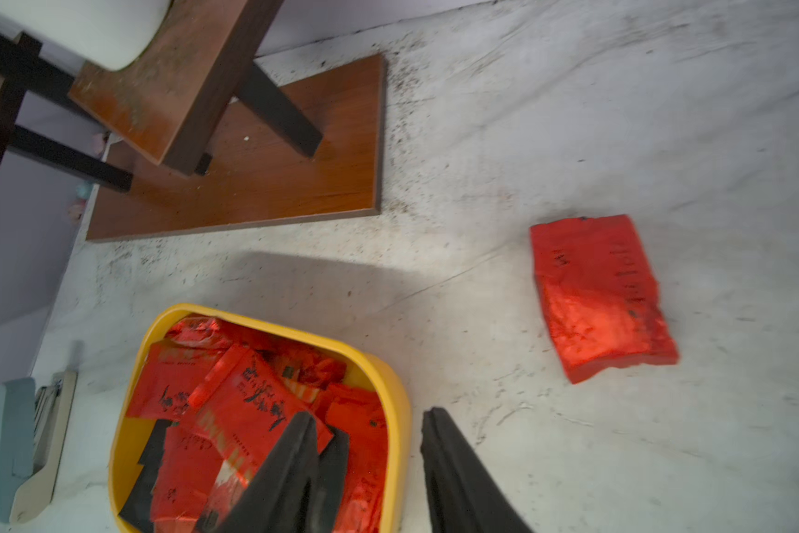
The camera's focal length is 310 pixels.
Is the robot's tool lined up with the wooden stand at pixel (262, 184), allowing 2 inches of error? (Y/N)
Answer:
N
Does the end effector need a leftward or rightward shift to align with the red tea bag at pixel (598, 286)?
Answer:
Right
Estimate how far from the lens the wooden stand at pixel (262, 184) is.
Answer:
12.9 inches
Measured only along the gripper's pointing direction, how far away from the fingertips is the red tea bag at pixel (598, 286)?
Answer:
3.4 inches
